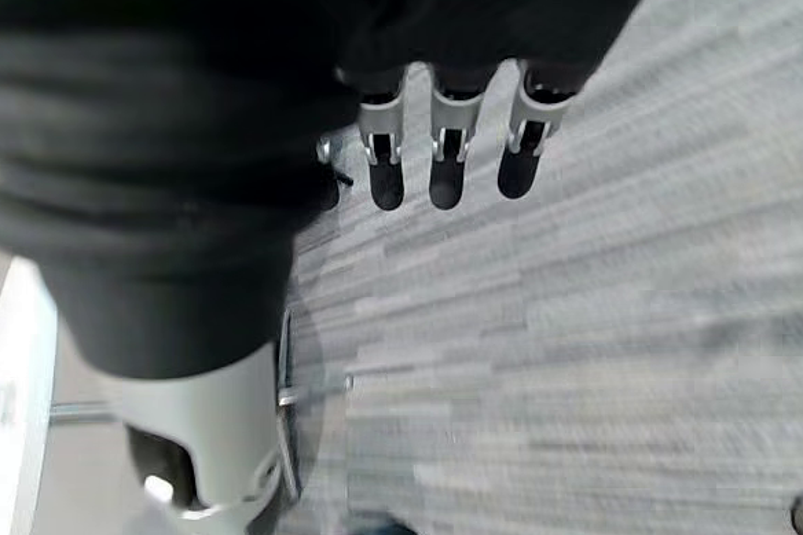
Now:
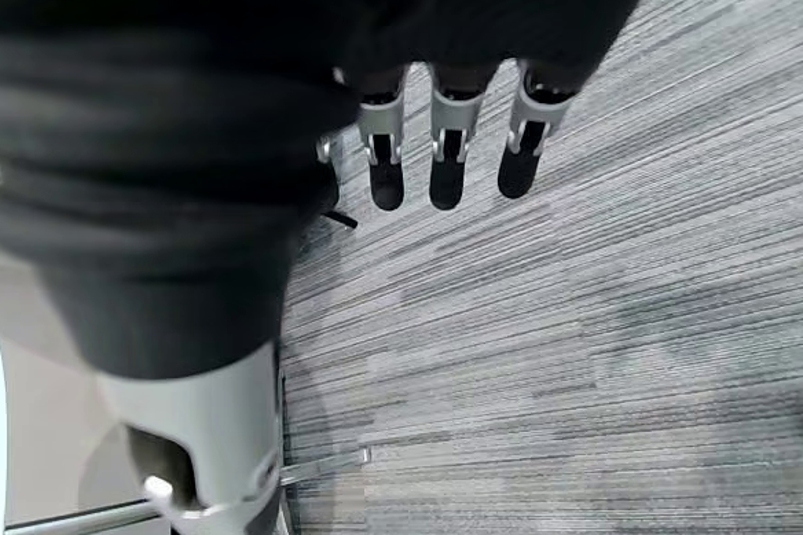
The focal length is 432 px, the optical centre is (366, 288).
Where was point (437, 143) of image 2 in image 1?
on the gripper
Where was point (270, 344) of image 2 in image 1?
on the gripper
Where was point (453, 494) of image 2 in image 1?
[411, 414]
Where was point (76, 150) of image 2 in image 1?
on the gripper
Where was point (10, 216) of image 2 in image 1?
on the gripper
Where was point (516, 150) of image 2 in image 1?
on the gripper
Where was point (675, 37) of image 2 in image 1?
hidden
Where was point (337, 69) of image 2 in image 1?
on the gripper
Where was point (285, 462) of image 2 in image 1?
[290, 388]
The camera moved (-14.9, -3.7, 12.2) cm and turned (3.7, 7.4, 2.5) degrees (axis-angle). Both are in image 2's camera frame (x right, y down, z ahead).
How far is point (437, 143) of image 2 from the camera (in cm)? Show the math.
In image 1: it moves with the camera, so can't triangulate
Depth ≈ 16.4 cm
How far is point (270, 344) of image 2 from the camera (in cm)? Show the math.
In image 1: it moves with the camera, so can't triangulate
Depth ≈ 7.0 cm
